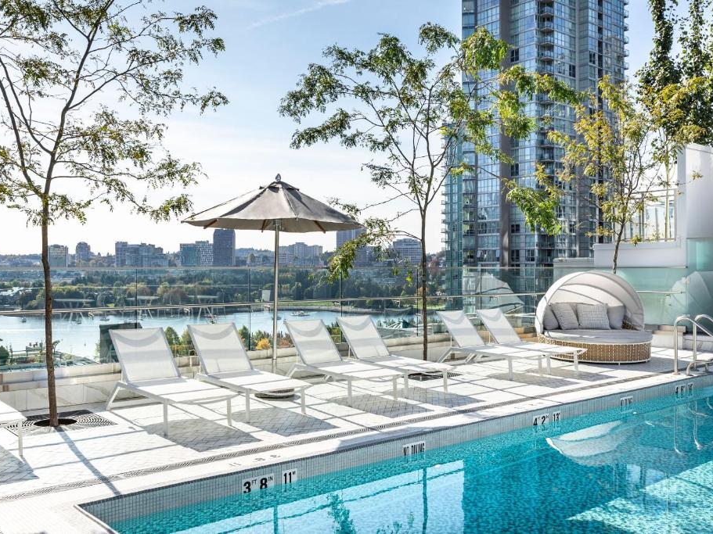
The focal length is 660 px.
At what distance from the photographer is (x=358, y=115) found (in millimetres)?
9141

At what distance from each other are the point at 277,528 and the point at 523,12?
4749cm

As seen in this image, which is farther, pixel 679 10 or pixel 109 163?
pixel 679 10

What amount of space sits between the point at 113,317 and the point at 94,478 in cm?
322

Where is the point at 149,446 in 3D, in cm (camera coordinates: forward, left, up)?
(569, 178, -155)

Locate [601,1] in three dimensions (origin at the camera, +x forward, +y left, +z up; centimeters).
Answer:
(4886, -1830, 1982)

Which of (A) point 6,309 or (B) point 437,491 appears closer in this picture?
(B) point 437,491

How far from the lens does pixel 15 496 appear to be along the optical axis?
14.6 feet

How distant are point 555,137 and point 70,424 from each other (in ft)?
33.7

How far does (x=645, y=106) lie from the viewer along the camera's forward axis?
12446 millimetres

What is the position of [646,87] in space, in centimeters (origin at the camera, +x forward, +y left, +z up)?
(1244, -553, 343)

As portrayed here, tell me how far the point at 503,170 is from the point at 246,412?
36555mm

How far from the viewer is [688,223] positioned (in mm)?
13190

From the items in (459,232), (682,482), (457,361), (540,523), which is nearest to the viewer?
(540,523)

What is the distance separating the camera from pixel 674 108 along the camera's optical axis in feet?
39.5

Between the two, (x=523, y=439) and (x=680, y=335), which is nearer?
(x=523, y=439)

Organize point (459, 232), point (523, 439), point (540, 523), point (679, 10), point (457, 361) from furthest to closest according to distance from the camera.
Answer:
point (459, 232) > point (679, 10) > point (457, 361) > point (523, 439) > point (540, 523)

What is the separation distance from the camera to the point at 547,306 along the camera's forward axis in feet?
36.5

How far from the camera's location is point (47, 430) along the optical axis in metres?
6.21

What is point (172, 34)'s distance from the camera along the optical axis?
689 centimetres

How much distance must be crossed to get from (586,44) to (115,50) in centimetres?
4717

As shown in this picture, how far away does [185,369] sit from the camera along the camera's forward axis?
820 cm

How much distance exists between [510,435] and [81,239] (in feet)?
31.7
